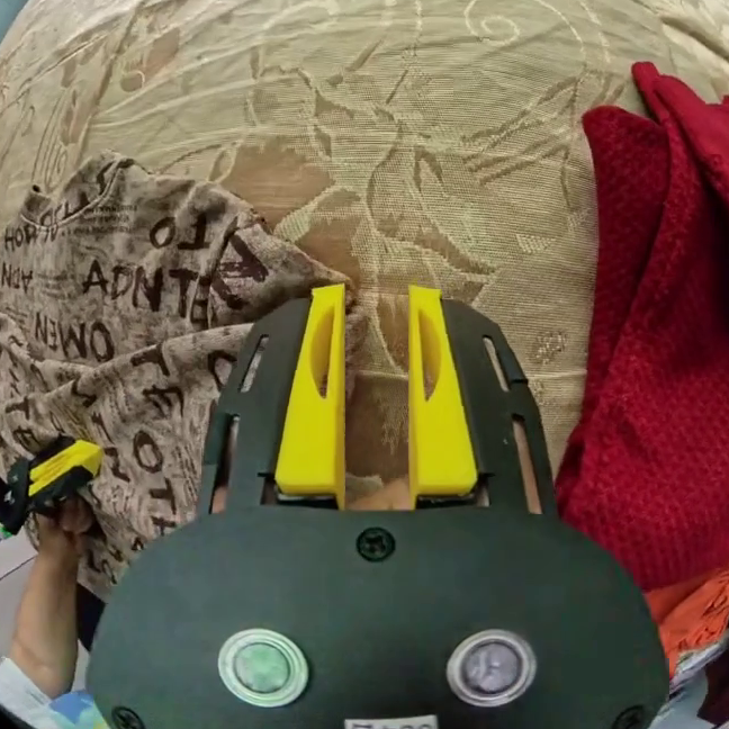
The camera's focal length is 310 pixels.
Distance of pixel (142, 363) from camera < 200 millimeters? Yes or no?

No

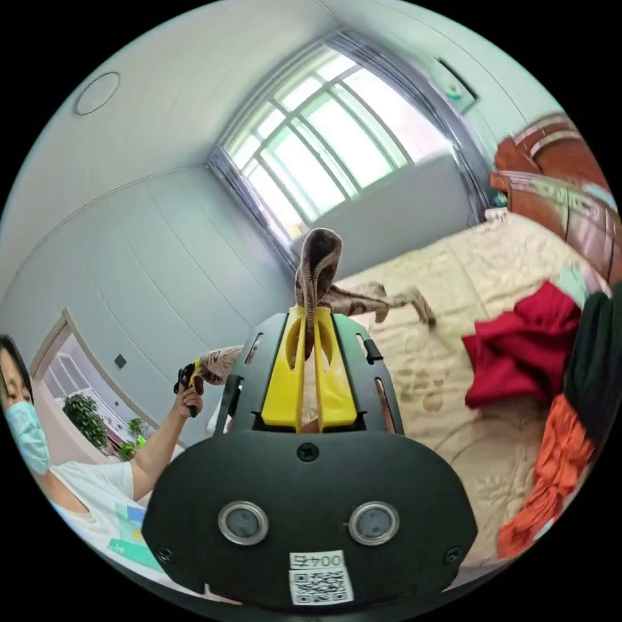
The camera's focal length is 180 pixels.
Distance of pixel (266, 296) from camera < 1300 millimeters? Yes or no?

No

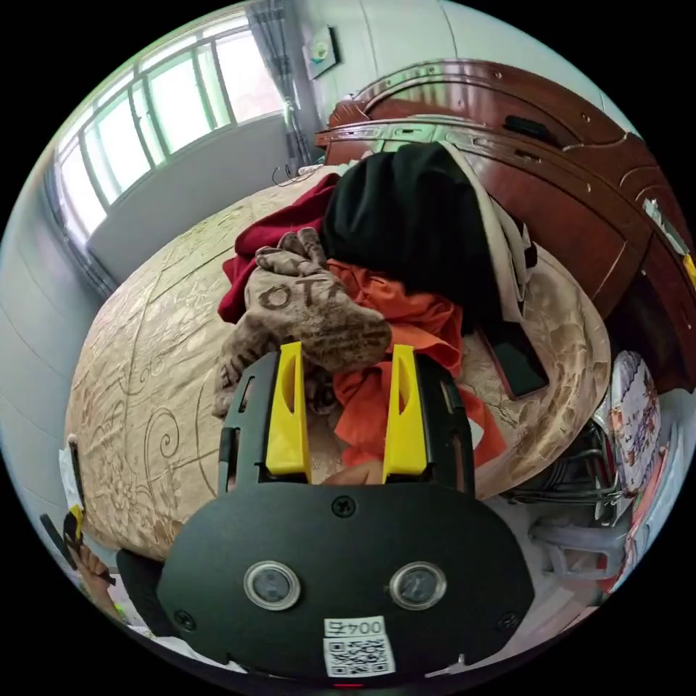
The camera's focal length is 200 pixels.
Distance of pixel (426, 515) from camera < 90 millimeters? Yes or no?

Yes

